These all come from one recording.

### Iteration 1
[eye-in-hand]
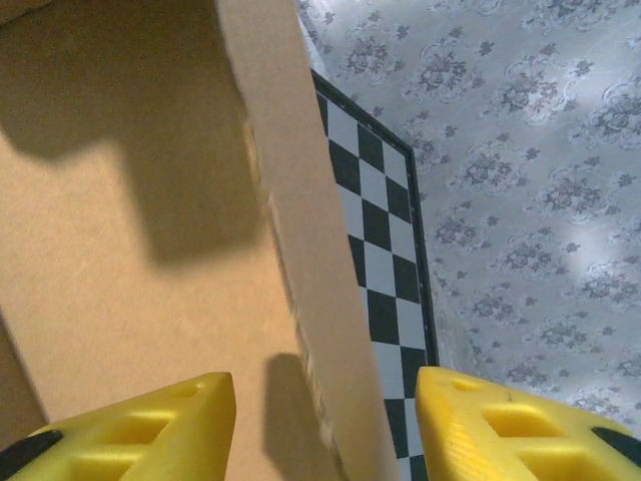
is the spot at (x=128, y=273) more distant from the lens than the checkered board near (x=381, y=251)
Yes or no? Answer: no
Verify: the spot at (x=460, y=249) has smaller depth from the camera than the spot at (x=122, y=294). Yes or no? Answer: no
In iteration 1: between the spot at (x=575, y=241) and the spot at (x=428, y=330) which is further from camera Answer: the spot at (x=575, y=241)

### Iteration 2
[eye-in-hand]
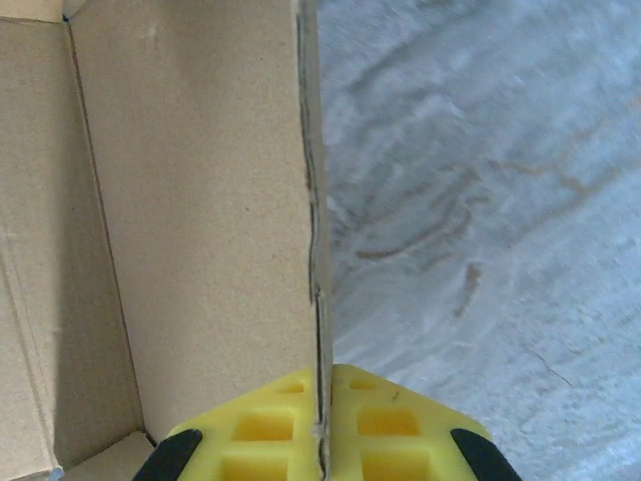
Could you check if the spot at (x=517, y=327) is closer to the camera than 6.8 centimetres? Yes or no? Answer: no
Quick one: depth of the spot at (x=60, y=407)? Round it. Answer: 18 centimetres
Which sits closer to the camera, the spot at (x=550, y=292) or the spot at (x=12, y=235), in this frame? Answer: the spot at (x=550, y=292)
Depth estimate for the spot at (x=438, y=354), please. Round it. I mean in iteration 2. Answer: 16 centimetres
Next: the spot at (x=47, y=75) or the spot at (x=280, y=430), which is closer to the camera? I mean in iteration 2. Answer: the spot at (x=280, y=430)
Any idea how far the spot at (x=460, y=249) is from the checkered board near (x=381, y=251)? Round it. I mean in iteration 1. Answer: 20 centimetres
